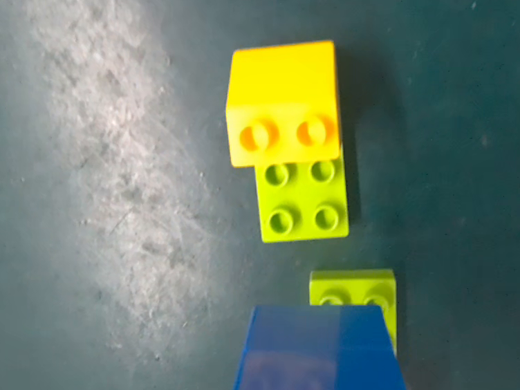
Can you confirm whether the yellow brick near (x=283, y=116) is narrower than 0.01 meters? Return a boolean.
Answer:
false
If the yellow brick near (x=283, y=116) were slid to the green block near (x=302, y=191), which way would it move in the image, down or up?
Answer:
down
